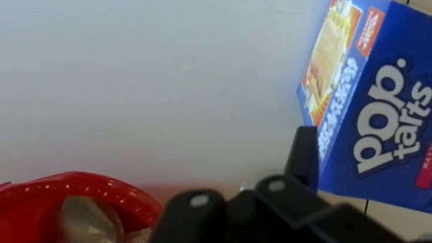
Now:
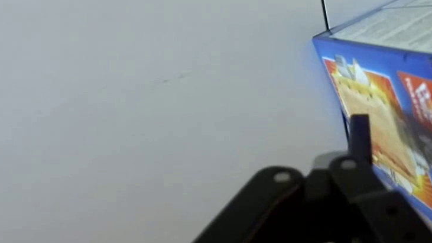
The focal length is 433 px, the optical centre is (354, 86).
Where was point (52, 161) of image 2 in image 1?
[185, 38]
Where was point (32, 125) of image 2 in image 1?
[182, 8]
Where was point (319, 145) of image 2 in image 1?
hidden
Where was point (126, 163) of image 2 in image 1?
[230, 59]
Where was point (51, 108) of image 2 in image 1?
[198, 2]
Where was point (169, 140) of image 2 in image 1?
[264, 54]
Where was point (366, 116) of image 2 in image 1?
moved
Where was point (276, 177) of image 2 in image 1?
on the gripper
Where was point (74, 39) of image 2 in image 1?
out of view
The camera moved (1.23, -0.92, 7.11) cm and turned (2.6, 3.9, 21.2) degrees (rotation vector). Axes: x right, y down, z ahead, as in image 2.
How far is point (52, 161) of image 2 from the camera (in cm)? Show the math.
In image 1: (185, 38)
Lens distortion: small
With the camera's turn undone = (185, 38) rotated by (-2.6, -3.9, -21.2) degrees = (148, 128)
Disparity in x = 148 - 52 = 96 px
Pixels from centre = 148 - 354 = -206 px
Depth = (focal length × move right - pixels from centre × move ahead) / disparity = (433 × 1.23 - (-206) × 7.11) / 96 = (532.59 - (-1464.66)) / 96 = 1997.25 / 96 = 20.8 cm
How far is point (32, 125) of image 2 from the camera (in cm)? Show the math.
In image 1: (182, 8)
Lens distortion: small
With the camera's turn undone = (182, 8) rotated by (-2.6, -3.9, -21.2) degrees = (135, 100)
Disparity in x = 135 - 32 = 103 px
Pixels from centre = 135 - 354 = -219 px
Depth = (focal length × move right - pixels from centre × move ahead) / disparity = (433 × 1.23 - (-219) × 7.11) / 103 = (532.59 - (-1557.09)) / 103 = 2089.68 / 103 = 20.3 cm
